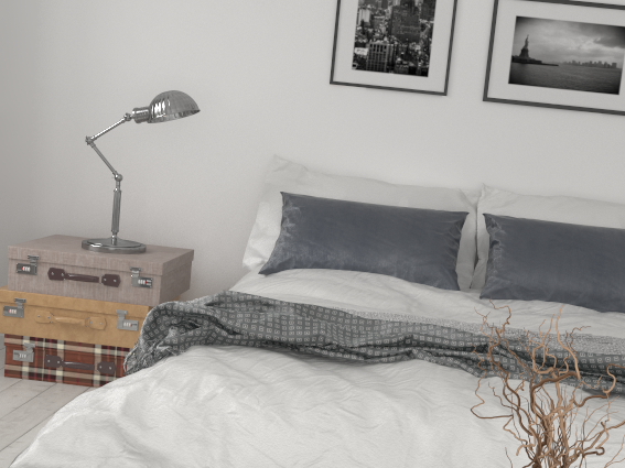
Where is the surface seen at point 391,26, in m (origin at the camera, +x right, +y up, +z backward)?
(0.37, 0.95, -4.50)

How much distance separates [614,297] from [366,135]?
1.41 metres

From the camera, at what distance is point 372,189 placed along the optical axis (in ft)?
14.2

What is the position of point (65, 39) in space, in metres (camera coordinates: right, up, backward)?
(-1.15, 0.91, -4.71)

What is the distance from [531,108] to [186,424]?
2.67 m

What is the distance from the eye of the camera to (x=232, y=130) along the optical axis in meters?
4.65

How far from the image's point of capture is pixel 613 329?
3.32 metres

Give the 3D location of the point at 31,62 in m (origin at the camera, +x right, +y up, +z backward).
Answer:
(-1.32, 0.81, -4.74)

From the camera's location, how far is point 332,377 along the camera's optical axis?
2.55 m

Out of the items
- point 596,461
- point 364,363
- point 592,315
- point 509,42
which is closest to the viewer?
point 596,461

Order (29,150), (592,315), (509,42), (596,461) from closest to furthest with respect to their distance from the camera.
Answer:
(596,461) → (592,315) → (509,42) → (29,150)

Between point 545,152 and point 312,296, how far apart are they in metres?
1.47

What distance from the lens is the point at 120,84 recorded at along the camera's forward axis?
4.70 meters

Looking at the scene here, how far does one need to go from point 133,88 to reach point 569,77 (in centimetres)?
202

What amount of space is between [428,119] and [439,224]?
67cm

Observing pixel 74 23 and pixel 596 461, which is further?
pixel 74 23

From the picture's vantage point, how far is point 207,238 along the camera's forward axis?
471 centimetres

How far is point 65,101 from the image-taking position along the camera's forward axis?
4.74m

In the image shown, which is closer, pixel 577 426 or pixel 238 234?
pixel 577 426

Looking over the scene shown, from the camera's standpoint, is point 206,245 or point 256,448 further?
point 206,245

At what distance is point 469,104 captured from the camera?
4497 mm

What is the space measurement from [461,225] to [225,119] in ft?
4.11

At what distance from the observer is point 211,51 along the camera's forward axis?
4.63 metres
